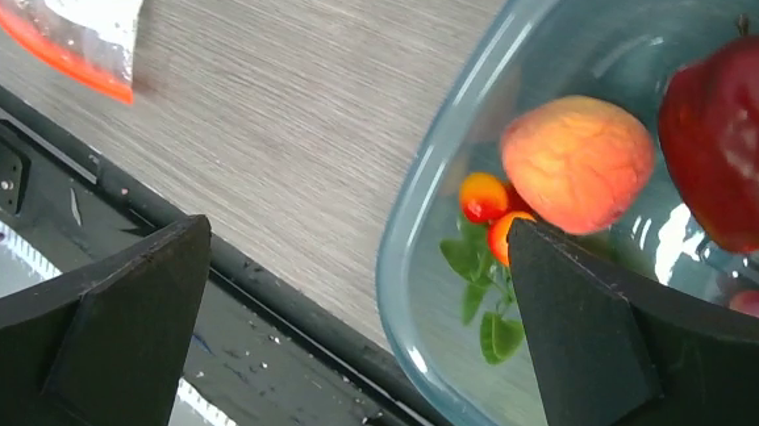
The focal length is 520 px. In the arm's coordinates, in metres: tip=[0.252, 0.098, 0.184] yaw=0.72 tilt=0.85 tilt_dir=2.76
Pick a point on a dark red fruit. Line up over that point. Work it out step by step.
Dark red fruit: pixel (722, 111)
Spot straight below the gripper: (468, 174)
Error right in the picture ≈ 0.101 m
Error up in the picture ≈ 0.033 m
Picture right, in the arm's axes = (cos(yaw), sin(yaw)) = (cos(0.72), sin(0.72)) = (0.752, 0.659)
Picture up, in the arm's axes = (-sin(yaw), cos(yaw)) = (-0.659, 0.752)
Move = error right · picture right + error up · picture up = 0.101 · (0.752, 0.659) + 0.033 · (-0.659, 0.752) = (0.054, 0.091) m
Target = tip + move = (0.252, 0.098) + (0.054, 0.091) = (0.306, 0.189) m
Length of the move = √(0.054² + 0.091²) = 0.106 m
Lined up before the move (within 0.02 m)? 0.106 ≥ 0.02, so no
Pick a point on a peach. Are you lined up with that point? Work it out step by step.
Peach: pixel (576, 154)
Spot straight below the gripper: (468, 174)
Error right in the picture ≈ 0.049 m
Error up in the picture ≈ 0.014 m
Picture right, in the arm's axes = (cos(yaw), sin(yaw)) = (cos(0.72), sin(0.72)) = (0.752, 0.659)
Picture up, in the arm's axes = (-sin(yaw), cos(yaw)) = (-0.659, 0.752)
Move = error right · picture right + error up · picture up = 0.049 · (0.752, 0.659) + 0.014 · (-0.659, 0.752) = (0.028, 0.043) m
Target = tip + move = (0.252, 0.098) + (0.028, 0.043) = (0.280, 0.141) m
Length of the move = √(0.028² + 0.043²) = 0.051 m
Lined up (within 0.02 m)? 0.051 ≥ 0.02, so no
